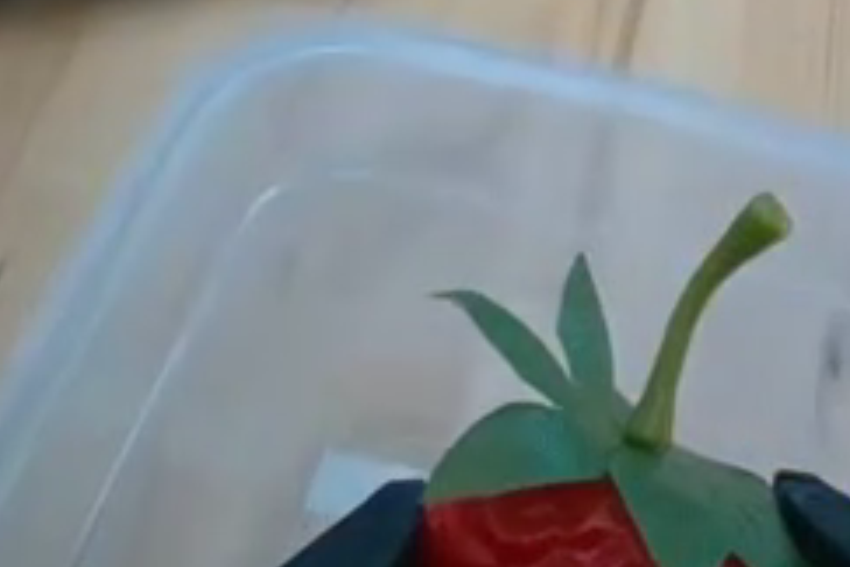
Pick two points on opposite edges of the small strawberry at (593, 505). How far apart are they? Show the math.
True size ≈ 2.9 cm
Edges: (429, 525), (762, 486)
Size in pixels = √((762 − 429)² + (525 − 486)²) = 335 px
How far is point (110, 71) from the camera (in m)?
0.264
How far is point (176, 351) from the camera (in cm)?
22.9
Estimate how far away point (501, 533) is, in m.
0.092
